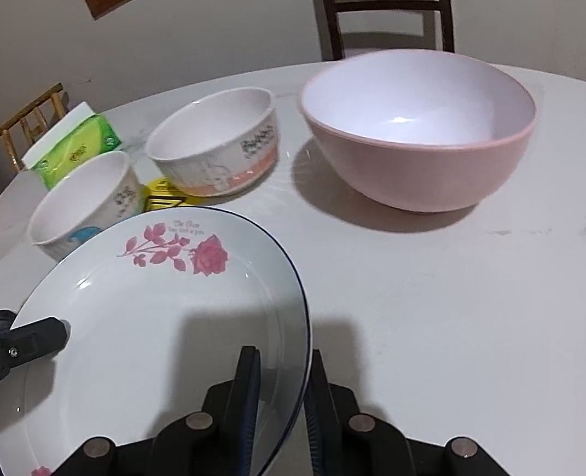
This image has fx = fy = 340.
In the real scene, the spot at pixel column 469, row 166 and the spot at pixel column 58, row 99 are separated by 1.583 meters, point to point.
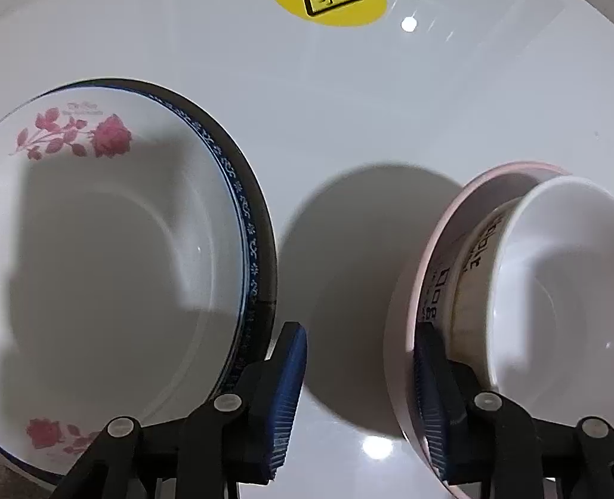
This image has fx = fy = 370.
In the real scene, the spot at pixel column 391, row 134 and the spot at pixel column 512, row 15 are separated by 0.253 meters, point to point.
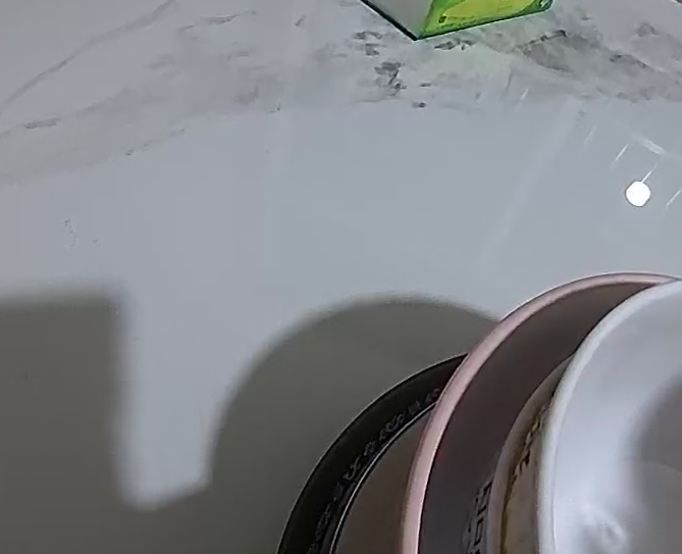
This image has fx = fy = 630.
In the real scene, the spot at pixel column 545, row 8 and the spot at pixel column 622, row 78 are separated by 0.079 meters, point to point.
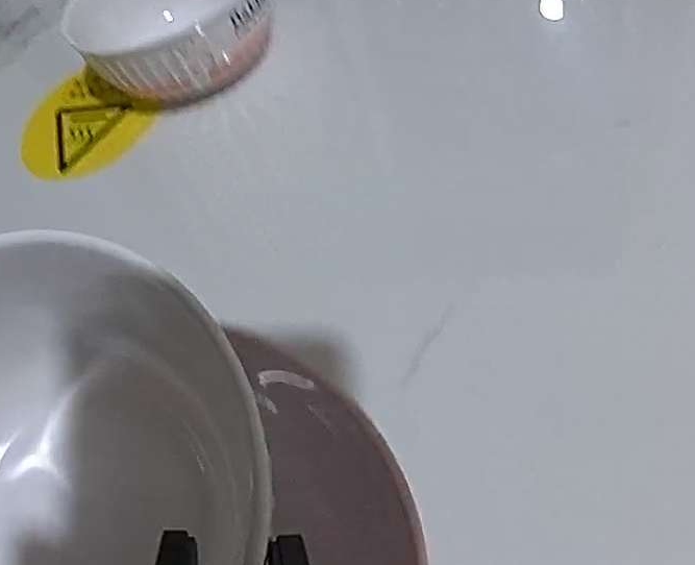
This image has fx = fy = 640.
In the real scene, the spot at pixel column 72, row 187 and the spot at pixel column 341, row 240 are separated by 0.157 meters, point to point.
